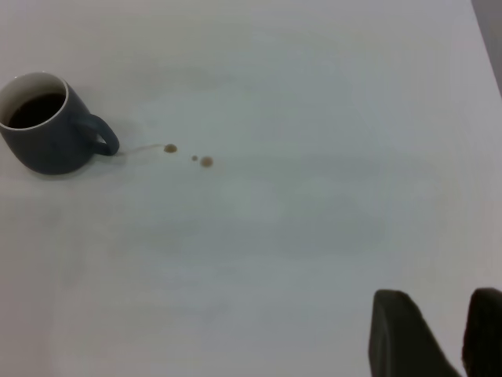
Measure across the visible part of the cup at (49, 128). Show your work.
Actual size ≈ 9.8 cm
Edge pixels: (18, 159), (80, 100)
Apparent size = √((80 − 18)² + (159 − 100)²) = 86 px
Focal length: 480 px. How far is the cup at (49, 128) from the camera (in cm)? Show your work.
Distance = focal length × actual size / apparent size = 480 × 9.8 / 86 = 54.7 cm
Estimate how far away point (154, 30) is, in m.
0.68
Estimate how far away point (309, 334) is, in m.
0.46
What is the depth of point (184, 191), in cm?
54.8
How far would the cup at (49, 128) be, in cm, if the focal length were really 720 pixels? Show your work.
Distance = focal length × actual size / apparent size = 720 × 9.8 / 86 = 82.0 cm
